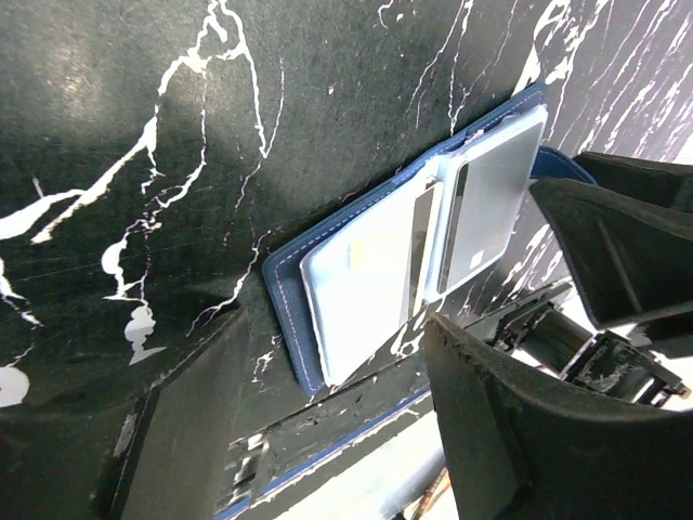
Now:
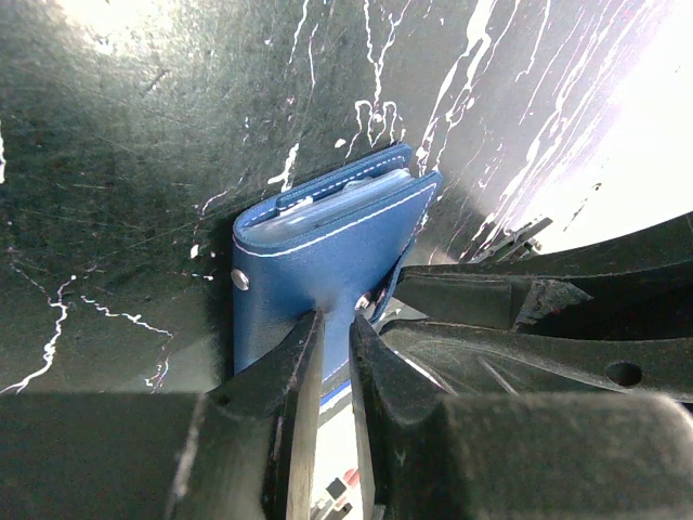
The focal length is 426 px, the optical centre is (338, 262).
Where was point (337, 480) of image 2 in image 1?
out of view
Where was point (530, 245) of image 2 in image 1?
[552, 304]
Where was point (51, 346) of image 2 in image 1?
[241, 282]
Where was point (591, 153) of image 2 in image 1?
hidden
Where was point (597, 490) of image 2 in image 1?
on the gripper
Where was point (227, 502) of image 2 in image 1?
on the gripper
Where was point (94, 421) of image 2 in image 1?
on the gripper
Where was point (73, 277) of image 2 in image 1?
[269, 231]
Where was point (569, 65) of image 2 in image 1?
[580, 139]
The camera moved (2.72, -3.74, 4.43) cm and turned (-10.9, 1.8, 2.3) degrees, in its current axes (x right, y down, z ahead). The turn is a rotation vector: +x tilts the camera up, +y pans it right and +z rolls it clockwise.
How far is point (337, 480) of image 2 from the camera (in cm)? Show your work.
Match in image 1: out of view, so can't triangulate
Depth by eye ≈ 71.5 cm
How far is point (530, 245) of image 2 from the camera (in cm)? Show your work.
Match in image 1: (552, 304)
Lens distortion: small
With the camera's turn undone = (552, 304) rotated by (10.9, -1.8, -2.3) degrees = (536, 214)
Disparity in y = 214 - 245 = -31 px
Pixels from centre = 214 - 262 = -48 px
Depth = (focal length × move down - pixels from centre × move ahead) / disparity = (426 × (-3.74) - (-48) × 4.43) / (-31) = (-1593.24 - (-212.64)) / (-31) = -1380.6 / (-31) = 44.5 cm
